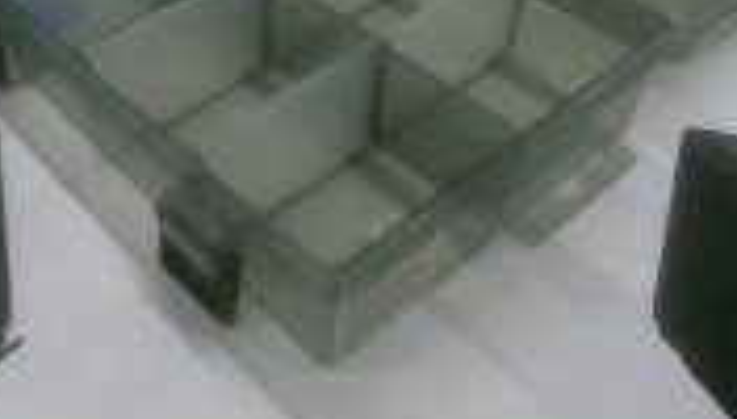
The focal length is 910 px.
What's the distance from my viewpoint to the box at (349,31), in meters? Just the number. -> 0.252
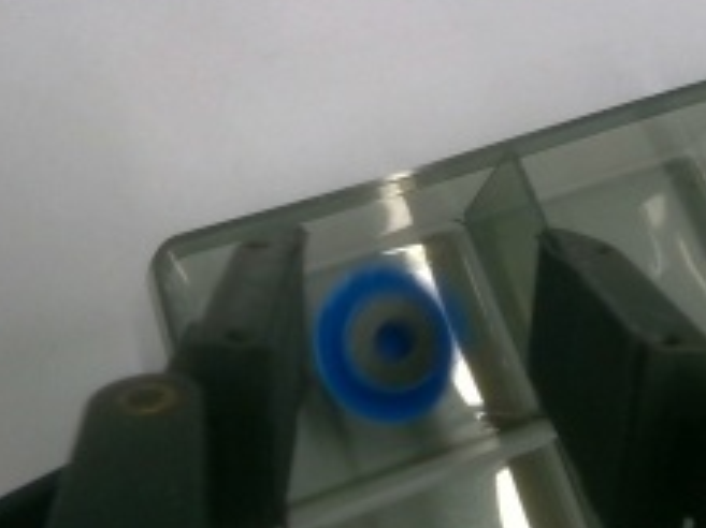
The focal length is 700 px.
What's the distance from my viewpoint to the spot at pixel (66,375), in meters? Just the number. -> 0.149
